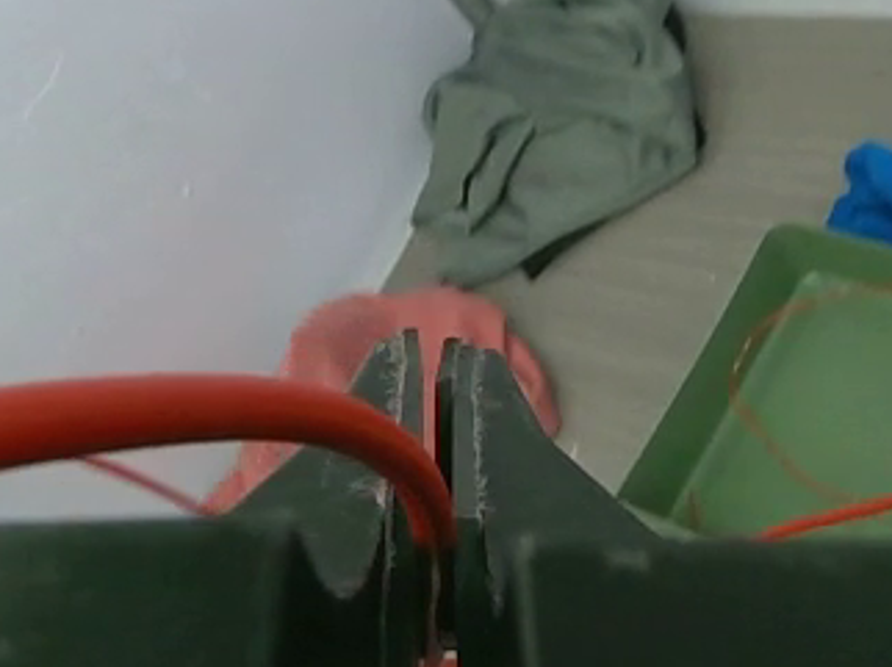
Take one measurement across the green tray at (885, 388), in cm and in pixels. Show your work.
True size ≈ 14.8 cm
Edges: (829, 507), (891, 246)
Apparent size = √((891 − 829)² + (507 − 246)²) = 268 px
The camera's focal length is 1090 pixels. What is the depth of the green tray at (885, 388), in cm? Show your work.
Distance from the camera = focal length × true size / apparent size = 1090 × 14.8 / 268 = 60.2 cm
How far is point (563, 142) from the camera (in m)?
0.81
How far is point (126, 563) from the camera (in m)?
0.03
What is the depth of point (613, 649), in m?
0.03
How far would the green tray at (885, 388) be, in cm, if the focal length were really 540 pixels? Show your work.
Distance from the camera = focal length × true size / apparent size = 540 × 14.8 / 268 = 29.8 cm
